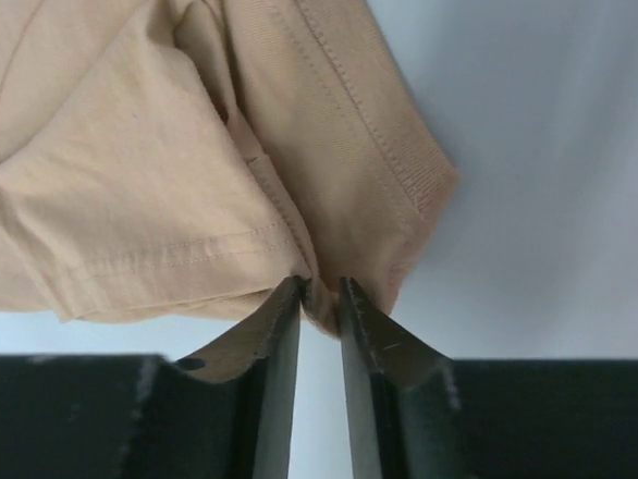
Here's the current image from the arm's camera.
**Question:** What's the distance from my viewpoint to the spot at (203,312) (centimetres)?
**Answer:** 19.1

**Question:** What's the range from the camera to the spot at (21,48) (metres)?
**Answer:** 0.183

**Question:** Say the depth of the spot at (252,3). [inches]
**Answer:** 5.3

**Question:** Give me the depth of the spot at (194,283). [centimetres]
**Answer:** 17.8

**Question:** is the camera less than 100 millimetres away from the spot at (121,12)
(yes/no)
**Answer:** no

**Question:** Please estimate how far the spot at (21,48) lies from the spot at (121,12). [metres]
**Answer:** 0.061

